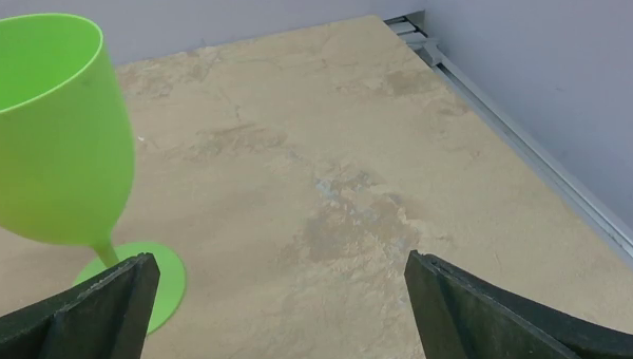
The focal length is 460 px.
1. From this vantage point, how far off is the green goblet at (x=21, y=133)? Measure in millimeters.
Roughly 153 millimeters.
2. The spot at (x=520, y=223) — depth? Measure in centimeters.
Approximately 31.8 centimeters.
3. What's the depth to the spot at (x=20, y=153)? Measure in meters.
0.157 meters or so.
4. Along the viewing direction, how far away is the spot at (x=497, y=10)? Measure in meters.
Approximately 0.440 meters.
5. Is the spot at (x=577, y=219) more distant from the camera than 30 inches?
No.
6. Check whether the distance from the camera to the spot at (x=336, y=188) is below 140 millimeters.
No.
